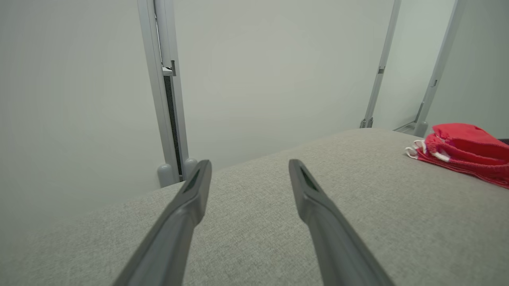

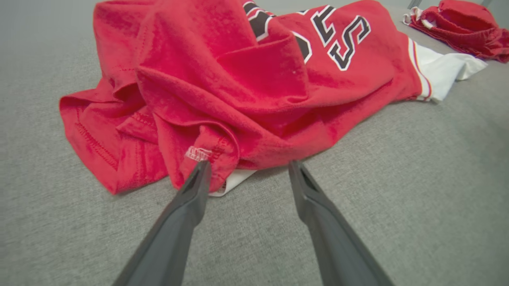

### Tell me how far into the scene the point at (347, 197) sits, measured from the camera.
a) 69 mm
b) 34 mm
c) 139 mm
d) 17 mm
c)

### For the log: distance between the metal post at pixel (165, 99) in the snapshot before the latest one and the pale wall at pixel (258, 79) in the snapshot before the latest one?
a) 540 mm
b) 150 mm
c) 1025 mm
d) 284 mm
d)

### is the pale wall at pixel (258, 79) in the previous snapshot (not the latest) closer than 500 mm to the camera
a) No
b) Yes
a)

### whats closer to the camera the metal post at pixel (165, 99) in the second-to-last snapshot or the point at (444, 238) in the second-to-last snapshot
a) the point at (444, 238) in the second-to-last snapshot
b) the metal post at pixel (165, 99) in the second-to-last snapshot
a)

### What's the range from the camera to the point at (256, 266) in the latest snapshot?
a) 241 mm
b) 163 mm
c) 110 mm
c)

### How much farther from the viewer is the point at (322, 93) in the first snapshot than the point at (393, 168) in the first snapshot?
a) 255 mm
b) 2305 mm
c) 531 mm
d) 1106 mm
c)

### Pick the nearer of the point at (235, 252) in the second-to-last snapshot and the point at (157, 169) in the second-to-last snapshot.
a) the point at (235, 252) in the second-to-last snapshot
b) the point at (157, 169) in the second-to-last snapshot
a)

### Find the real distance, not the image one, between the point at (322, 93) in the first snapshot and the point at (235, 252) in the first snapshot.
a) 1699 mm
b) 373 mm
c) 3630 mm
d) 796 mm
d)

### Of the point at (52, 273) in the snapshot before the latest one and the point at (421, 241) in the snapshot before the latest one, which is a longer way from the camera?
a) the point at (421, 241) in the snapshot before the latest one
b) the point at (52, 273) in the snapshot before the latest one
a)

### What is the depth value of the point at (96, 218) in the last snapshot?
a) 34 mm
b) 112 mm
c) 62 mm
b)

